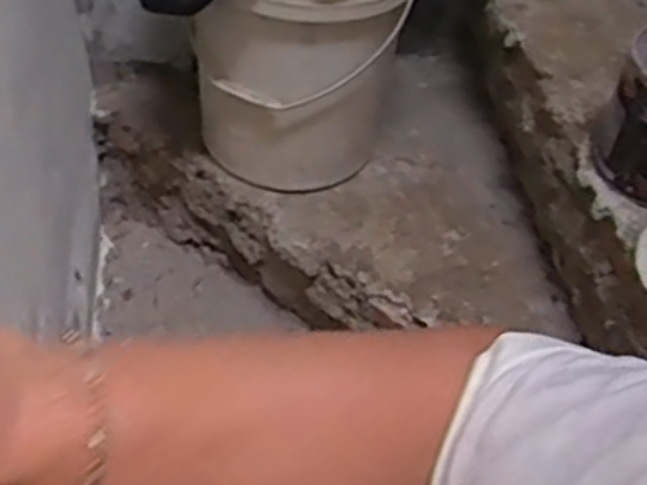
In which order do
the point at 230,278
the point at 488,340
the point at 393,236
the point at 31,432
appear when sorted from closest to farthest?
the point at 31,432
the point at 488,340
the point at 393,236
the point at 230,278

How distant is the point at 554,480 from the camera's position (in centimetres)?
30.7

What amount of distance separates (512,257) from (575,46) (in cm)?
29.3

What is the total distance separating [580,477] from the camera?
0.300 metres

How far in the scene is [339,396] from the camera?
13.62 inches

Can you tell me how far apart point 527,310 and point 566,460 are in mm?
817

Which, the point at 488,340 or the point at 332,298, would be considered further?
the point at 332,298

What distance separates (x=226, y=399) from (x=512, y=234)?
3.034ft

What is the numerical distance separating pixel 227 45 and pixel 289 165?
7.99 inches

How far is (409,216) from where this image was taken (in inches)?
46.55

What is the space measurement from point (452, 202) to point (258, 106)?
0.989ft

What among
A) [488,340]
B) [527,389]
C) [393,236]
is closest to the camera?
[527,389]

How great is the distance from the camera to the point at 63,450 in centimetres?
29.2

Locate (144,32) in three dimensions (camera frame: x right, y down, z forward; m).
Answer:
(-0.263, -0.309, 1.316)

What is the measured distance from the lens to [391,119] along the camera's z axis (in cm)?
136.3

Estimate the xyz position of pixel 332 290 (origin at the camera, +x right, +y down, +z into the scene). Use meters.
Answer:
(0.012, 0.062, 1.158)

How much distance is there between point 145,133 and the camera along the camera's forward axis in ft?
4.209

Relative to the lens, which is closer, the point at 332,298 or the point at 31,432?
the point at 31,432

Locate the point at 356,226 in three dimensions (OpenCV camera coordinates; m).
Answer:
(0.044, -0.022, 1.193)

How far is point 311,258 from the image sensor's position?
1.156 m

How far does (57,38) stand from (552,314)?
72.7 centimetres

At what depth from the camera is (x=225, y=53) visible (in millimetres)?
1085

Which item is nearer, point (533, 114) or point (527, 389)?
point (527, 389)
